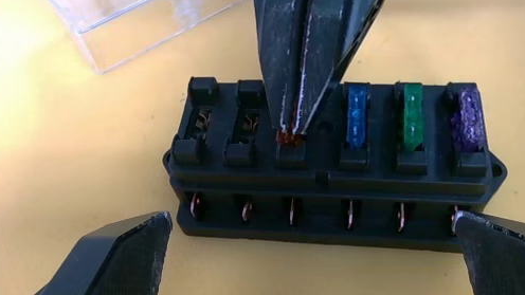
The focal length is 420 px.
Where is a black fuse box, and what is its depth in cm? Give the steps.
Pixel: (319, 188)
Endpoints: (164, 161), (505, 168)
Span in pixels = sqrt((505 - 164)^2 + (168 - 161)^2) = 341 px
Physical span ≈ 11.3 cm
Distance from the camera = focal length * physical span / span in pixels = 420 * 11.3 / 341 = 13.9 cm
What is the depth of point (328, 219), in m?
0.14
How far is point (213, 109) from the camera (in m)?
0.14
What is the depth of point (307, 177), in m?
0.12
